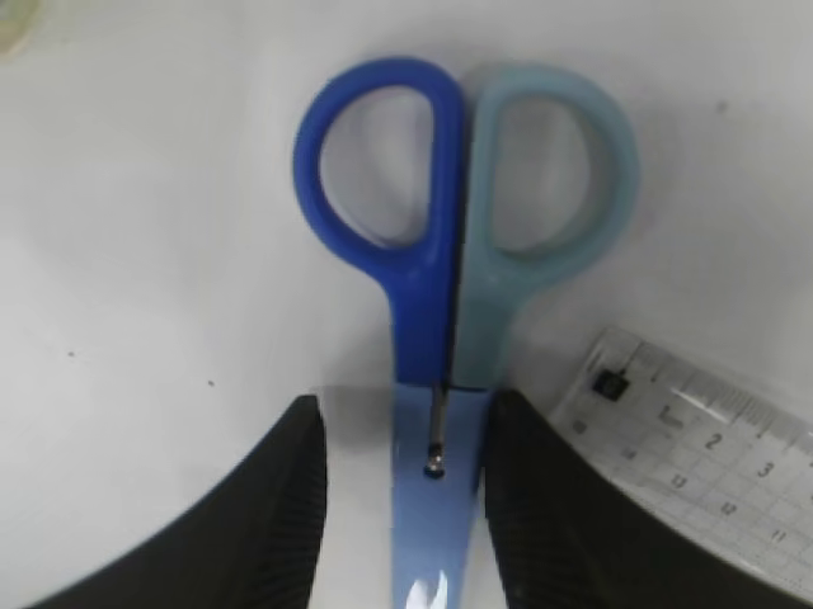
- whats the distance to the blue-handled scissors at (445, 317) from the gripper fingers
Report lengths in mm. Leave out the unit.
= 26
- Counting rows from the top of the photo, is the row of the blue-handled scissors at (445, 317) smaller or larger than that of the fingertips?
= smaller
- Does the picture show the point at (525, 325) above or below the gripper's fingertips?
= above
